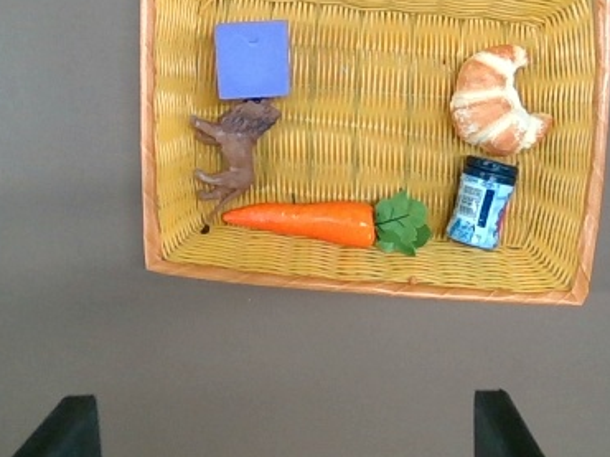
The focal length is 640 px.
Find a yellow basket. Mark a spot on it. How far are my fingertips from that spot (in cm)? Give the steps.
Where the fingertips would meet: pixel (290, 401), depth ≈ 16.4 cm
Yellow basket: pixel (168, 136), depth ≈ 55.5 cm
Ahead = object depth − fingertip depth = 55.5 − 16.4 = 39.1 cm
Right of the fingertips ≈ -13.1 cm
Down from the fingertips ≈ -8.9 cm
Straight-line distance = √(ahead² + right² + down²) = √(39.1² + (-13.1)² + (-8.9)²) = 42.2 cm
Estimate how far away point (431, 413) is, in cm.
61.4
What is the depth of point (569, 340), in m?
0.606
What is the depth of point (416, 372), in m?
0.610
